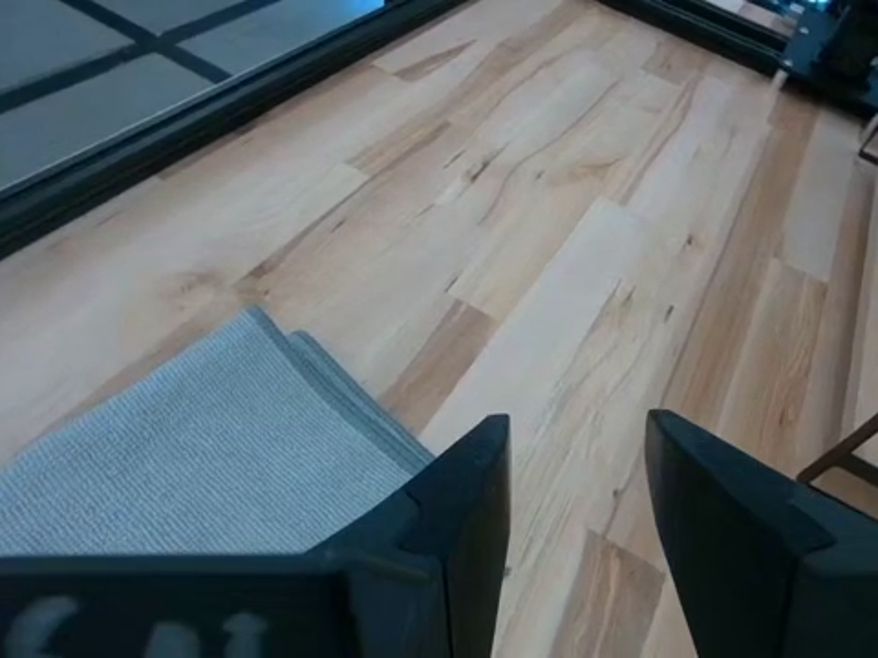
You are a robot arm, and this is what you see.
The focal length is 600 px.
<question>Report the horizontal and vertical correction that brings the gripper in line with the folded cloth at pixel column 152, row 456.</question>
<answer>Left by 6.1 inches, then down by 2.7 inches.</answer>
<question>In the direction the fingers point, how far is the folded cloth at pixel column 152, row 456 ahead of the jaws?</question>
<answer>4.1 inches.</answer>
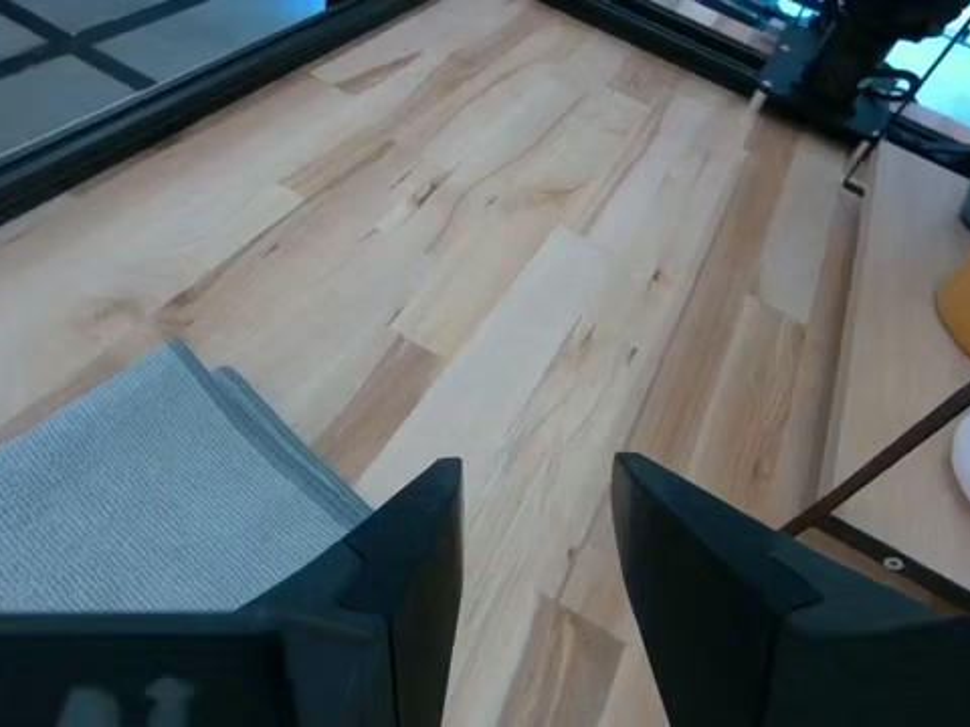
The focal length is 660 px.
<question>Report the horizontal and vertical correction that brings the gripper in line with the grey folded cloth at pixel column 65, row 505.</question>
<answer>Left by 6.1 inches, then down by 2.7 inches.</answer>
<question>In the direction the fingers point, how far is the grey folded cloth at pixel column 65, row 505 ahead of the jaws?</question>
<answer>4.1 inches.</answer>
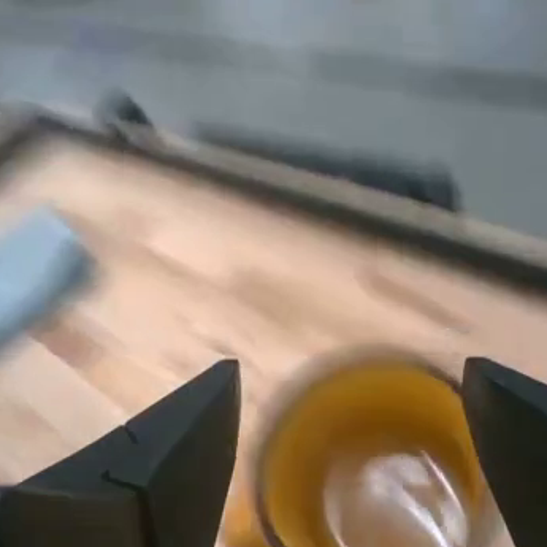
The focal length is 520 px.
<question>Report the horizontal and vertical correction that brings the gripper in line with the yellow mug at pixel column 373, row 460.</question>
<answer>Right by 1.3 inches, then down by 6.4 inches.</answer>
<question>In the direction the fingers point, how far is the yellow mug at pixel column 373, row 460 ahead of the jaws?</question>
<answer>6.7 inches.</answer>
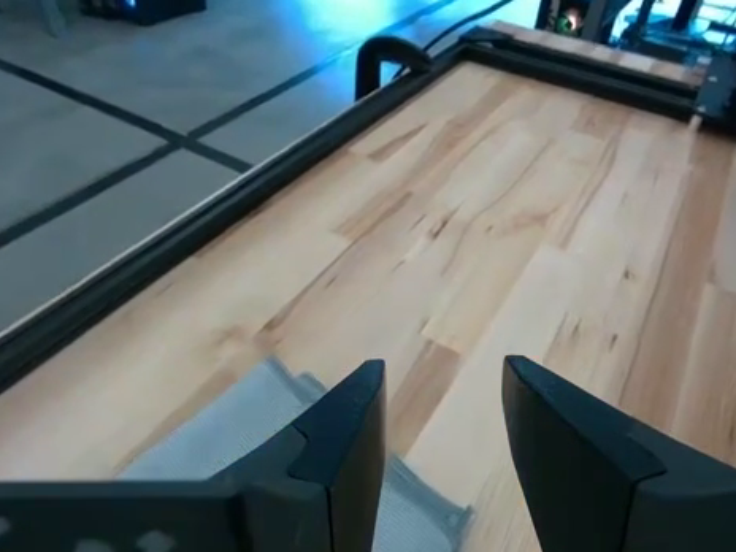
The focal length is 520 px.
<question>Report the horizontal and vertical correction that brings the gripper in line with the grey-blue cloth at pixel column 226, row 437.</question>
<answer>Left by 4.0 inches, then down by 4.3 inches.</answer>
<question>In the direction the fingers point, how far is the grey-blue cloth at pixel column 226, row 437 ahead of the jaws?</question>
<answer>5.2 inches.</answer>
